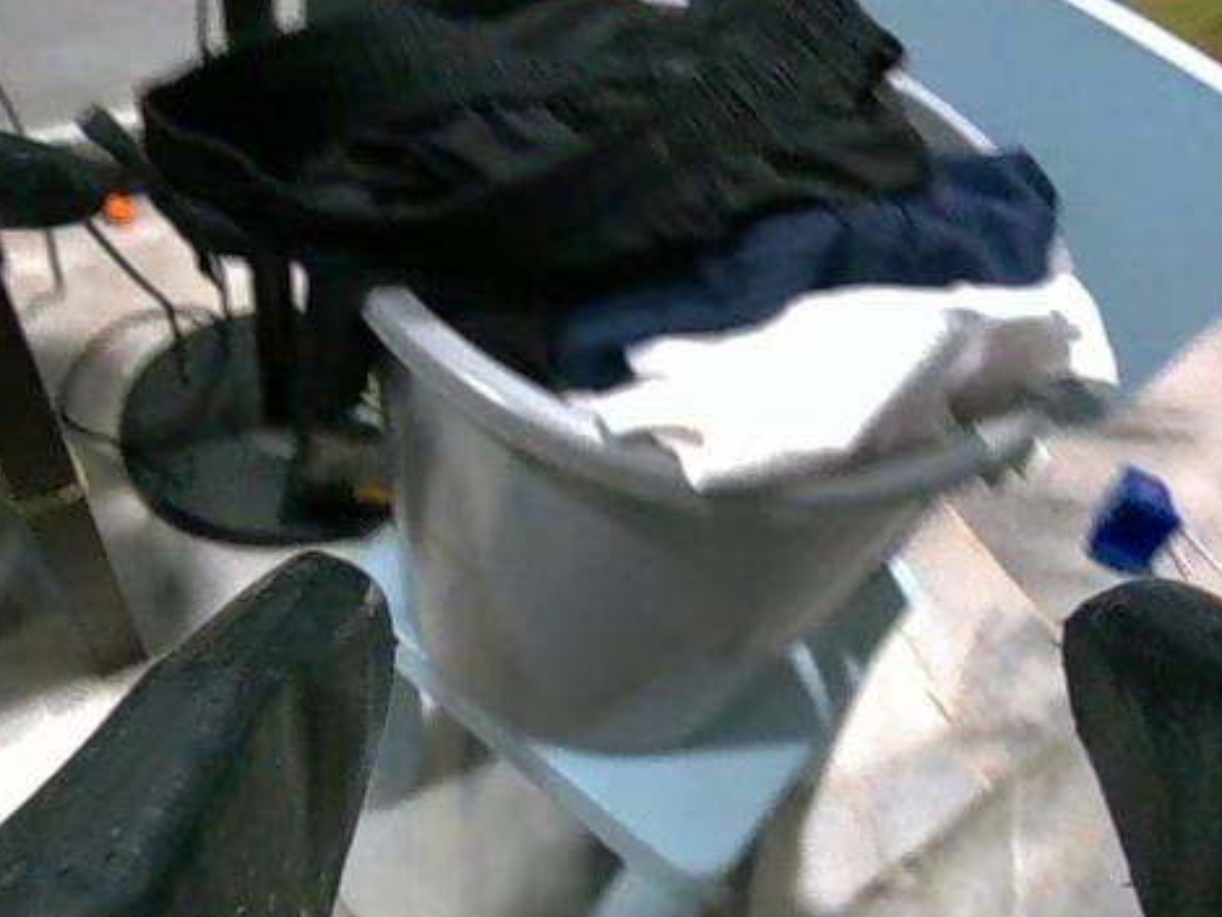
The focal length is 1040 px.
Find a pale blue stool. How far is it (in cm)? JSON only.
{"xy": [678, 814], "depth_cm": 59.1}
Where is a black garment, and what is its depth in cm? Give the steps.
Location: (514, 128)
Endpoints: (147, 135), (897, 109)
Apparent span = sqrt((897 - 147)**2 + (135 - 109)**2) = 750 px
True span ~ 26.7 cm
Distance = focal length * true span / apparent span = 1040 * 26.7 / 750 = 37.0 cm
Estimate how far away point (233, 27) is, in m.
0.72
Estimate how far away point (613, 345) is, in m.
0.36
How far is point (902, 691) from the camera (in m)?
0.98
